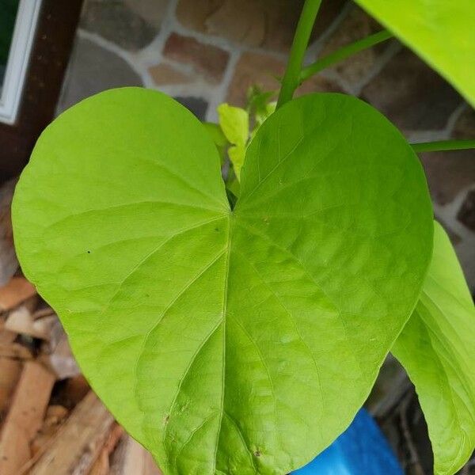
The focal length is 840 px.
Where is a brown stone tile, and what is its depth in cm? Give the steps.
Position in the image: (267, 77)
Endpoints: (233, 76), (340, 88)
Apparent span = sqrt((340 - 233)^2 + (88 - 76)^2) = 108 px
Actual span ≈ 18.9 cm
Depth = focal length * actual span / apparent span = 840 * 18.9 / 108 = 147.0 cm
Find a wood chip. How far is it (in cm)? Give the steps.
Position in the image: (77, 440)
Endpoints: (51, 473), (104, 407)
Apparent span = sqrt((104 - 51)^2 + (473 - 407)^2) = 85 px
Actual span ≈ 11.0 cm
Depth = focal length * actual span / apparent span = 840 * 11.0 / 85 = 108.7 cm
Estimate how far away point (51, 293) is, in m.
0.744
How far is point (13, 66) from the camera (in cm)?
134.8
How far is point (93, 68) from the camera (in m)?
1.425
